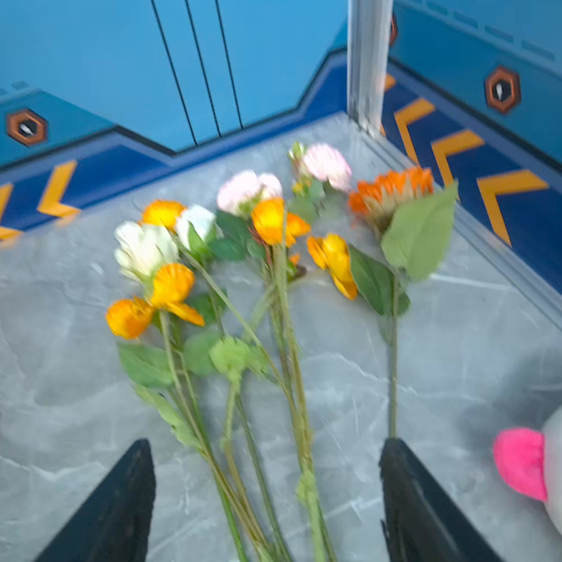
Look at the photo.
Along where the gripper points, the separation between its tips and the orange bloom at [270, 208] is 30.7 centimetres.
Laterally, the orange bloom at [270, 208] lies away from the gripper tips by 0.8 centimetres right.
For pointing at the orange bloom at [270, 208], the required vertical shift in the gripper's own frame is down.
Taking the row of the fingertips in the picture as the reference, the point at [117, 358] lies above it.
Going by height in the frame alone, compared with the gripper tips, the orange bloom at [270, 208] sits higher.
